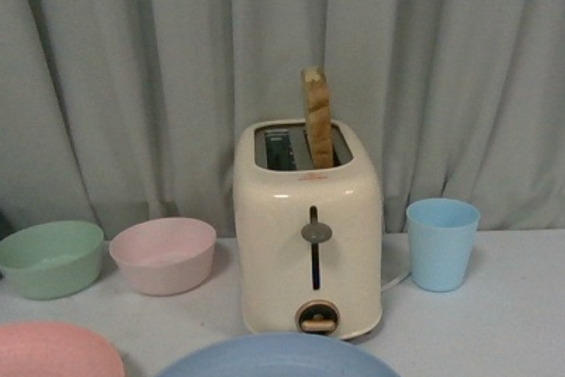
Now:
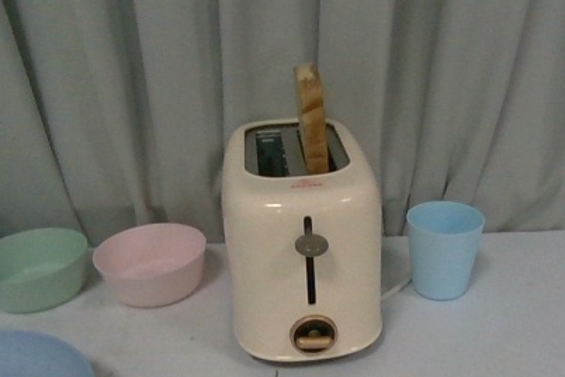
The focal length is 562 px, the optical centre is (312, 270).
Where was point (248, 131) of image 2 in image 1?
[257, 130]
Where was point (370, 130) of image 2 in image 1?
[372, 130]
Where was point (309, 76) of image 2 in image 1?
[316, 78]
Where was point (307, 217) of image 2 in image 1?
[312, 207]
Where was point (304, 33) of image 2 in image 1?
[311, 38]
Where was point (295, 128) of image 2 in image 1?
[302, 128]
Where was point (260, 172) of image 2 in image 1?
[269, 167]
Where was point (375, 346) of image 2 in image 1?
[376, 332]
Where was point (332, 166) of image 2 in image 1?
[336, 162]
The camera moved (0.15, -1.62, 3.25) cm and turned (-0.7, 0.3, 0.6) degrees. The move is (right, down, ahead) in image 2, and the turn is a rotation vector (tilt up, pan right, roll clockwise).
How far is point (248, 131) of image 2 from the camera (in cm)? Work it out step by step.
In image 1: (257, 130)
Lens distortion: small
Without the rotation = (257, 130) rotated by (0.7, -0.3, -0.6) degrees = (252, 123)
Disparity in y = 123 − 131 = -8 px, too small to triangulate
Depth by eye ≈ 56.5 cm
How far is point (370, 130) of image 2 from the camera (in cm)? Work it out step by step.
In image 1: (372, 130)
Lens distortion: small
Without the rotation = (372, 130) rotated by (0.7, -0.3, -0.6) degrees = (368, 122)
Disparity in y = 122 − 130 = -8 px, too small to triangulate
Depth by eye ≈ 58.8 cm
